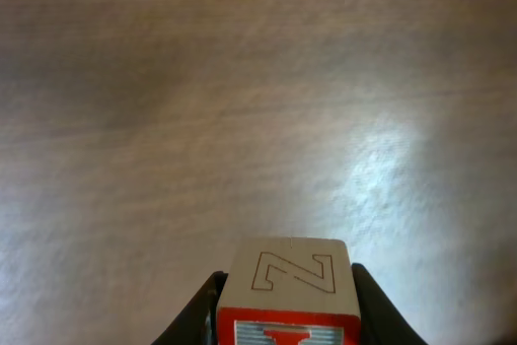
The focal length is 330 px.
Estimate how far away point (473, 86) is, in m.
0.161
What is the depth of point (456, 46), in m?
0.149
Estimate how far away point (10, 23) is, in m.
0.104
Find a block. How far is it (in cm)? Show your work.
Location: (287, 306)
Endpoints: (221, 295), (356, 295)
Span in the image = 356 - 221 = 135 px
Real span ≈ 3.0 cm
Distance from the camera = focal length · real span / span in the image = 330 · 3.0 / 135 = 7.3 cm
